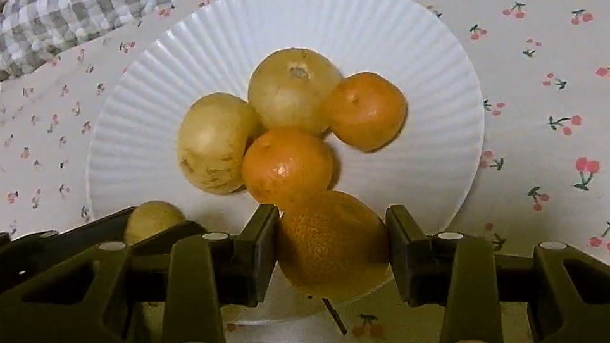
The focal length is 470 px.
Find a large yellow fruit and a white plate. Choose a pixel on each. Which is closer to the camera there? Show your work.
Large yellow fruit: pixel (329, 241), depth: about 12.3 cm
White plate: pixel (365, 26), depth: about 26.9 cm
Comparison: 12.3 < 26.9
Closer: large yellow fruit
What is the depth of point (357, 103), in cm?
21.8
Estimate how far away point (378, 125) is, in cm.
21.7
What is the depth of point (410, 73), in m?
0.25
